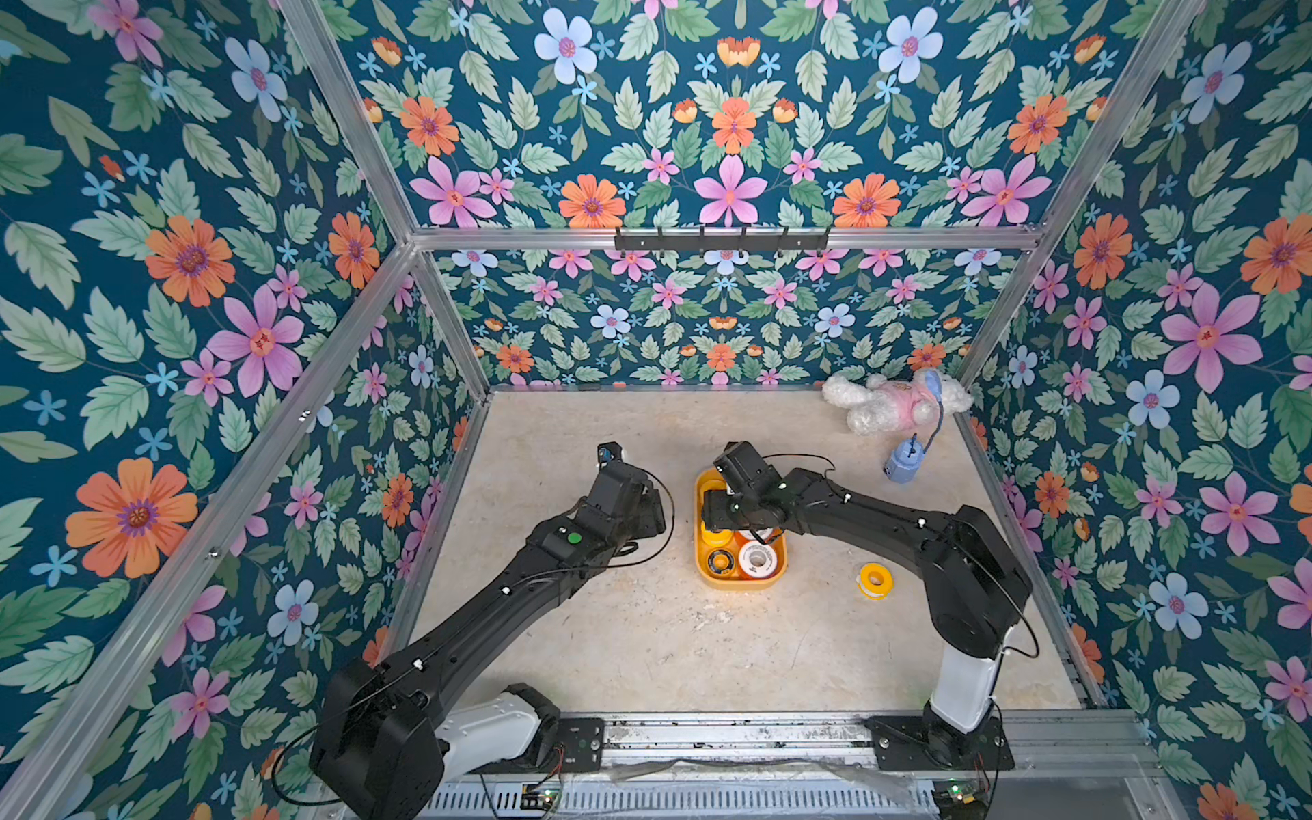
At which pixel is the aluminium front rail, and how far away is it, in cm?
(637, 745), 76.6 cm
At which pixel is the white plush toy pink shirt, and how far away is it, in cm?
(876, 405), 105.7 cm
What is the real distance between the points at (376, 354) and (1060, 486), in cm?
127.0
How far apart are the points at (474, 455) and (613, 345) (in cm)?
39.6
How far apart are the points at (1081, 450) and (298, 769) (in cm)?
133.8
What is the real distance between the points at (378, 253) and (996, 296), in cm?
121.2
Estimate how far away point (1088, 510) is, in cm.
87.4
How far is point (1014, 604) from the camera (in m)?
0.455
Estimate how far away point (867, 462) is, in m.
1.086
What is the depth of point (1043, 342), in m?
0.979
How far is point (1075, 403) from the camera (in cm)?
89.7
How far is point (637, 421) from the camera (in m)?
1.169
